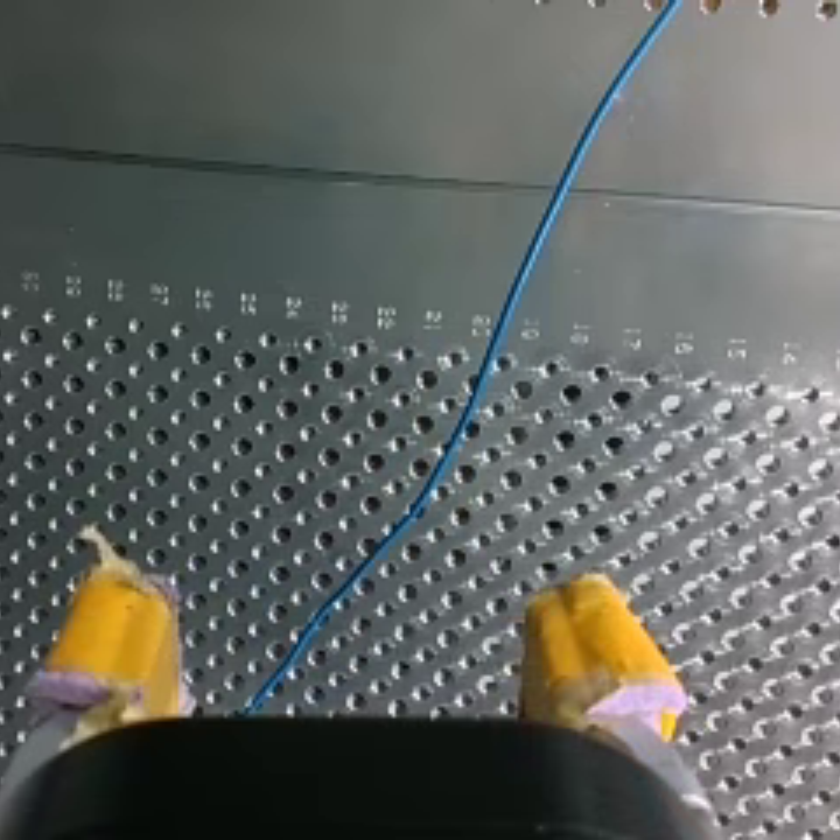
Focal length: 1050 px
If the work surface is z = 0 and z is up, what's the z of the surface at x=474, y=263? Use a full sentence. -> Relative to the work surface, the height of the surface at x=474, y=263 is 0 in.
